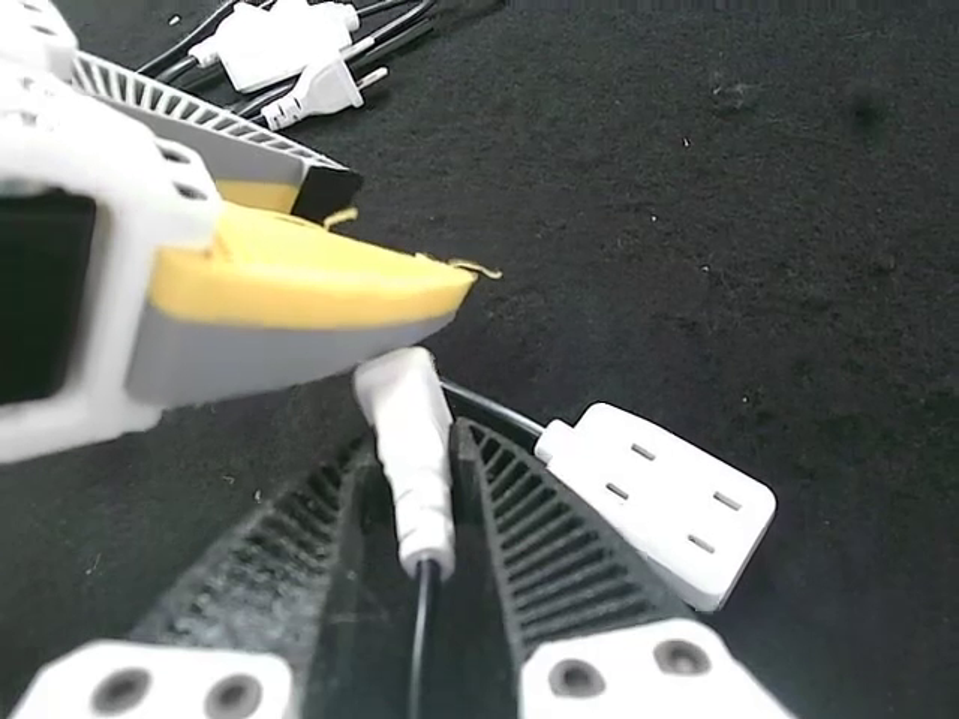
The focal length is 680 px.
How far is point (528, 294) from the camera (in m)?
0.218
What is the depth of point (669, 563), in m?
0.153
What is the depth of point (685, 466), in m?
0.164
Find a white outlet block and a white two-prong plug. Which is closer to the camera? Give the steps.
White outlet block: at (660, 502), depth ≈ 16.0 cm
White two-prong plug: at (406, 427), depth ≈ 11.9 cm
Depths: 11.9 < 16.0
Closer: white two-prong plug
